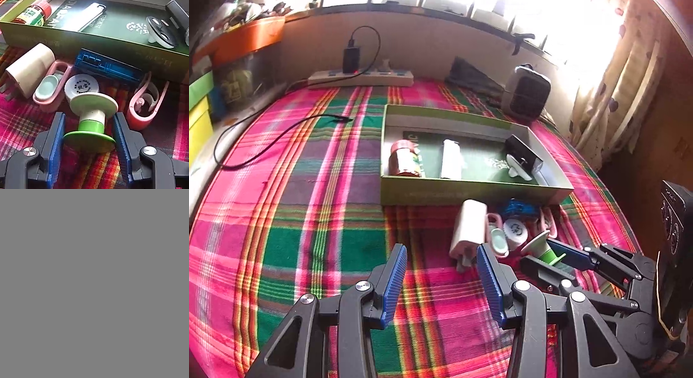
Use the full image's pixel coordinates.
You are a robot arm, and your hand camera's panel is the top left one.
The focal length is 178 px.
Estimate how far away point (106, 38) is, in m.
0.143
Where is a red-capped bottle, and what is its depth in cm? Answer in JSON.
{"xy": [30, 13], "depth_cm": 18.8}
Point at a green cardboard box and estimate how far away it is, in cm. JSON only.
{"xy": [146, 55], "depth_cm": 14.1}
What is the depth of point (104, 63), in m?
0.136
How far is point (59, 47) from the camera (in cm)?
17.3
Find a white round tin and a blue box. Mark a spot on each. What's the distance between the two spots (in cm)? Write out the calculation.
White round tin: at (82, 86), depth ≈ 13.5 cm
Blue box: at (106, 67), depth ≈ 13.5 cm
Gap in the image plane ≈ 2.4 cm
Depth gap = 13.5 - 13.5 = 0.0 cm
Straight-line distance = sqrt(gap in the image plane^2 + depth gap^2) = sqrt(2.4^2 + 0.0^2) = 2.4 cm
